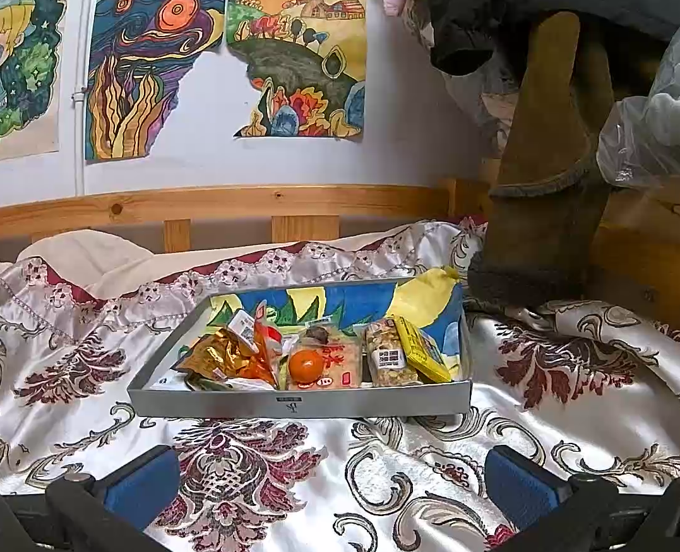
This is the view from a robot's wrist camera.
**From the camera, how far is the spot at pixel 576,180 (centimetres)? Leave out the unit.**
43.7

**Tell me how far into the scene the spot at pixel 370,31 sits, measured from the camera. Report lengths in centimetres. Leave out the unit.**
82.3

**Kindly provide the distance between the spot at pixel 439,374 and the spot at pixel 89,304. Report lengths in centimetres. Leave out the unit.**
51.7

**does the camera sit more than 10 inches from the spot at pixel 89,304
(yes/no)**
Yes.

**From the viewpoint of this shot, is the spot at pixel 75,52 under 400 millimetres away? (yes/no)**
No.

